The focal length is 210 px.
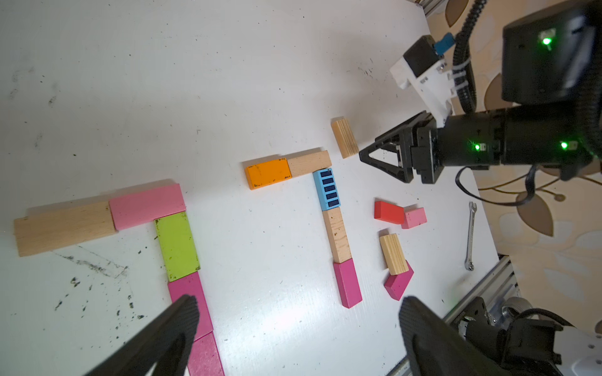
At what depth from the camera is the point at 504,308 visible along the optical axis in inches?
19.60

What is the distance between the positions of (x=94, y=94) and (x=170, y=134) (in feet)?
0.247

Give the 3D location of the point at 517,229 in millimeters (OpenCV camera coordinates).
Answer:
(584, 107, 564)

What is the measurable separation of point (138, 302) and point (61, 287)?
6.0 cm

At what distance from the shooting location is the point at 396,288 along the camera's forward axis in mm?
348

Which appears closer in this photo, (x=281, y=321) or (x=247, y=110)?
(x=281, y=321)

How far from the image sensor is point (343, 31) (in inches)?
16.54

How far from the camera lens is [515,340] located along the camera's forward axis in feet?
1.114

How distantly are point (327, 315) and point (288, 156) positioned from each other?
21.9 centimetres

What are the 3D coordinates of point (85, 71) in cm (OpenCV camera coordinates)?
(-22.3, -11.2, 21.6)

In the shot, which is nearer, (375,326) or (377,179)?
(375,326)

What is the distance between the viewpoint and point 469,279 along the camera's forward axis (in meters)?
0.475

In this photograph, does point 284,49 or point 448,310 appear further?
point 448,310

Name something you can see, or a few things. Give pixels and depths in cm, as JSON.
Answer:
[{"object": "lime green block", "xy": [177, 245], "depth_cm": 21.5}, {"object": "pink block", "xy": [146, 205], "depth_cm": 20.8}, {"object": "plain wood block", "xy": [65, 228], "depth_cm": 18.0}]

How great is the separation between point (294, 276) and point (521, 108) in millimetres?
309

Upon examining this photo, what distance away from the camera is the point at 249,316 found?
248mm

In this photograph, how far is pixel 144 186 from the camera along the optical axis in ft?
0.729

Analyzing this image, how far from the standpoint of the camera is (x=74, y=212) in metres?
0.184
